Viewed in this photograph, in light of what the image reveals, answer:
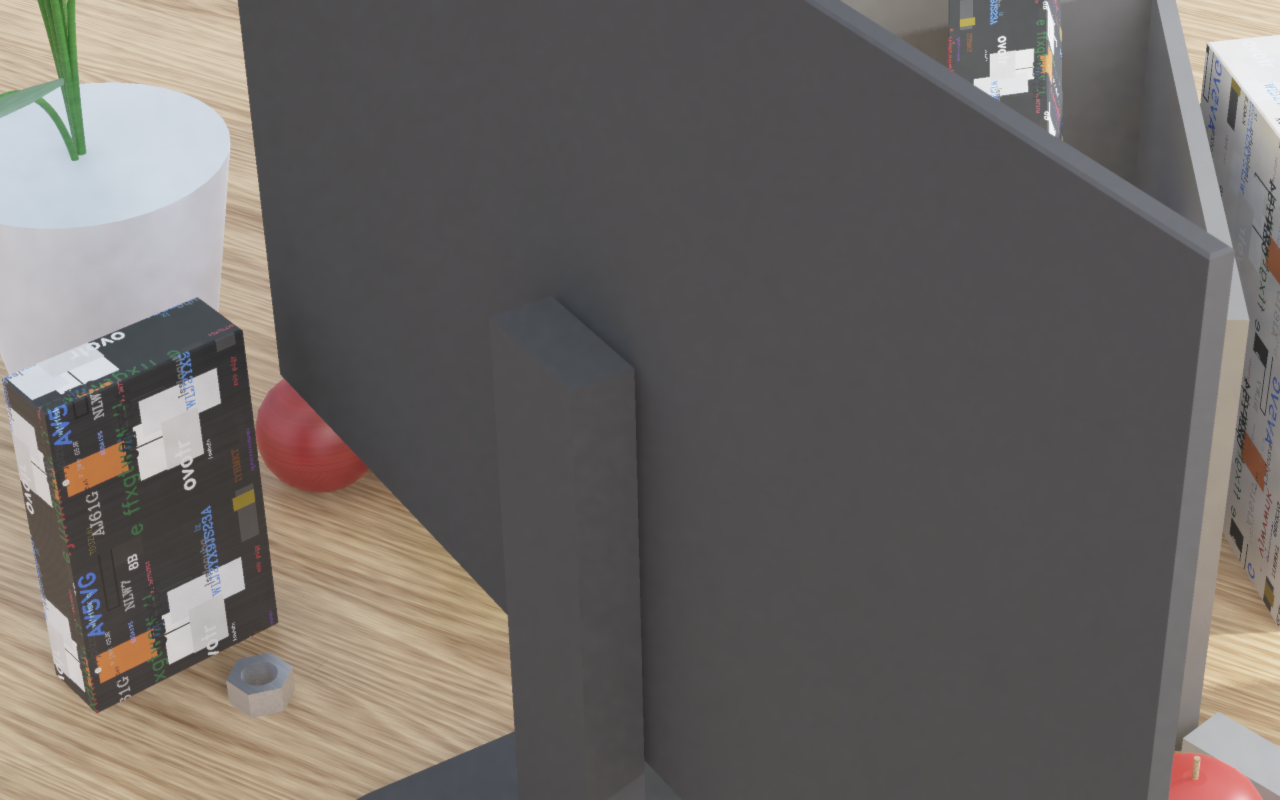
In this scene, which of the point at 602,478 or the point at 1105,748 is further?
the point at 602,478

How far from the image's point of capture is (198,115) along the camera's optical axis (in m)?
1.383

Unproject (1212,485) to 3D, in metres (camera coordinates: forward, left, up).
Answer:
(1.092, -0.229, -0.034)

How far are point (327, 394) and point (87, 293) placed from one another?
0.616ft

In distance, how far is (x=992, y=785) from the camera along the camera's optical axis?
2.644ft

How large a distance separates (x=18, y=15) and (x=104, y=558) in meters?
0.709

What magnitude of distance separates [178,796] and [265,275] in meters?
0.419

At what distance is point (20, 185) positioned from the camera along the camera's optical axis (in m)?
1.327

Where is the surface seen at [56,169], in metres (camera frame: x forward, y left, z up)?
(1.340, 0.286, 0.113)

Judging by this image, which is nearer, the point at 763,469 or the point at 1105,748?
the point at 1105,748

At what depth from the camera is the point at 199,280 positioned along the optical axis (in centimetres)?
136.0

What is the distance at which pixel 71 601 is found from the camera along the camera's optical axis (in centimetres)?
117.4

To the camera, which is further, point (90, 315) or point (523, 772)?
point (90, 315)

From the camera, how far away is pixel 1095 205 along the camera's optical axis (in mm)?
671

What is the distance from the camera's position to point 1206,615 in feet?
3.705

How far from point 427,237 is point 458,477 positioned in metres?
0.107

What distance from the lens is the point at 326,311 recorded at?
1164mm
